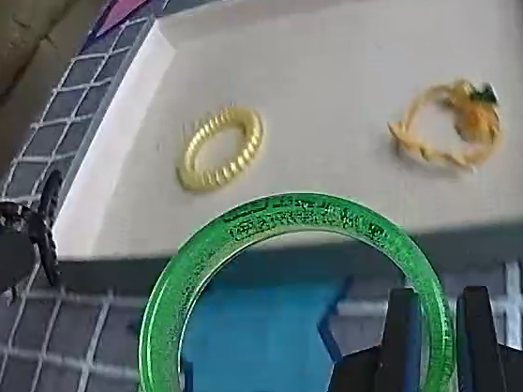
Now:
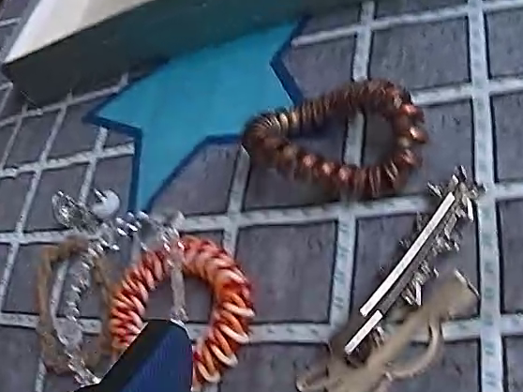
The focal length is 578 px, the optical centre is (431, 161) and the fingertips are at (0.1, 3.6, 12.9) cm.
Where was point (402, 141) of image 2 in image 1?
out of view
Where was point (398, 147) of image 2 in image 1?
out of view
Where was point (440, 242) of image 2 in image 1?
out of view
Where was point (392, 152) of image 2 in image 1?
out of view
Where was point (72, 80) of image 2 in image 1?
[115, 283]
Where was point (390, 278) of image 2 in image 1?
out of view
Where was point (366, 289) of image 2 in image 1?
out of view
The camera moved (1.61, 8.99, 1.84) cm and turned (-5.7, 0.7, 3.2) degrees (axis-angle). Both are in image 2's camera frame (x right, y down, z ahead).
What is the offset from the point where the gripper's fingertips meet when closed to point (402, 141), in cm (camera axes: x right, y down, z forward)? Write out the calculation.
Same point in image 1: out of view, so can't triangulate
Depth ≈ 17.3 cm
Right of the camera = (x - centre x) × depth / focal length = (402 - 431) × 17.3 / 578 = -0.9 cm
Down from the camera = (y - centre y) × depth / focal length = (141 - 161) × 17.3 / 578 = -0.6 cm
From the fingertips = (right, down, depth) - fingertips = (-0.9, -0.6, 17.3) - (0.1, 3.6, 12.9) = (-1.0, -4.2, 4.4) cm
Between the fingers? no
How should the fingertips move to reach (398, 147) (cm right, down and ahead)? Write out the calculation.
Same point in image 1: out of view, so can't triangulate
Depth ≈ 17.3 cm
Right of the camera = (x - centre x) × depth / focal length = (398 - 431) × 17.3 / 578 = -1.0 cm
Down from the camera = (y - centre y) × depth / focal length = (147 - 161) × 17.3 / 578 = -0.4 cm
From the fingertips = (right, down, depth) - fingertips = (-1.0, -0.4, 17.3) - (0.1, 3.6, 12.9) = (-1.1, -4.0, 4.4) cm
Between the fingers? no
